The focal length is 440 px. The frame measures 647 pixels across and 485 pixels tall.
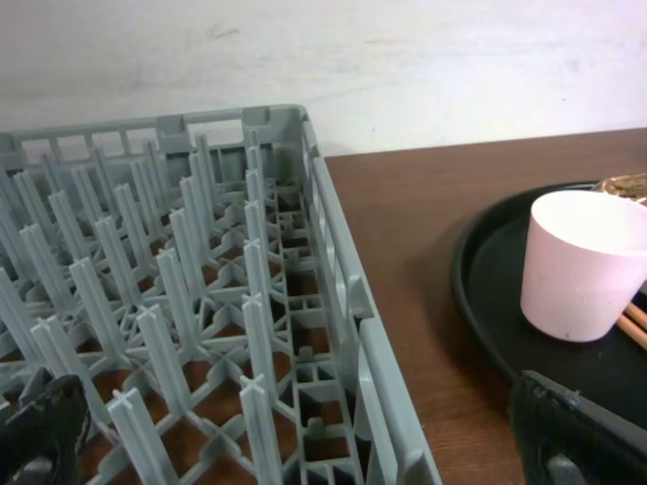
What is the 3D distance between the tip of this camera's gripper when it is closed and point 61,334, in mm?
179

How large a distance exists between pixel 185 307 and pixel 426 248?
0.766 ft

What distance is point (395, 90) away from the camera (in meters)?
0.579

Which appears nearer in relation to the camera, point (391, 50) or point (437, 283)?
point (437, 283)

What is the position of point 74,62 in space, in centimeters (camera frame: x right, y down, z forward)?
(-30.1, -21.7, 51.1)

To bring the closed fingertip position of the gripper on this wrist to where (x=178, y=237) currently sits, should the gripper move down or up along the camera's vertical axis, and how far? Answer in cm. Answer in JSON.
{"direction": "up", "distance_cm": 3.7}

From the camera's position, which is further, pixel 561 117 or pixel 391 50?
pixel 561 117

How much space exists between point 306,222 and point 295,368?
0.181 meters

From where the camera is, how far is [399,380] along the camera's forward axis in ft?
0.549

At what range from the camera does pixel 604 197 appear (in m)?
0.305

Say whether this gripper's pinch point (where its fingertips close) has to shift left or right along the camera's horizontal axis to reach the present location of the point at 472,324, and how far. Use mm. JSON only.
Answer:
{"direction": "right", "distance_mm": 107}

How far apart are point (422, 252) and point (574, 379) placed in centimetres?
16.5

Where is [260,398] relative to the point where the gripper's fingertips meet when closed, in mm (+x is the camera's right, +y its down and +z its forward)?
(-20, 31, 86)

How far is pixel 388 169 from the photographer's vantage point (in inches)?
22.44

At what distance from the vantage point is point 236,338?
303 mm

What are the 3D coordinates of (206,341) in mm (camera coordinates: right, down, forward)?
(-82, 69, 303)

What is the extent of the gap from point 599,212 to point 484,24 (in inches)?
13.60

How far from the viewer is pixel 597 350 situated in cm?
30.2

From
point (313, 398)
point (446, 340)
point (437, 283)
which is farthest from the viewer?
point (437, 283)

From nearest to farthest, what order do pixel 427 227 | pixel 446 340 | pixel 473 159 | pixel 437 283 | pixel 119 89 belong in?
pixel 446 340 → pixel 437 283 → pixel 427 227 → pixel 119 89 → pixel 473 159

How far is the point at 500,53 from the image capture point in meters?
0.569

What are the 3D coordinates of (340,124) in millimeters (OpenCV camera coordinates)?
(22, -159, 594)

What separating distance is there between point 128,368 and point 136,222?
0.129 m

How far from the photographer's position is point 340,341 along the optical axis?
24.9cm

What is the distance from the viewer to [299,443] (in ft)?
0.773

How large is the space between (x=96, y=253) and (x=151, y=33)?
27.8 cm

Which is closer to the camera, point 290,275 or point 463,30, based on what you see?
point 290,275
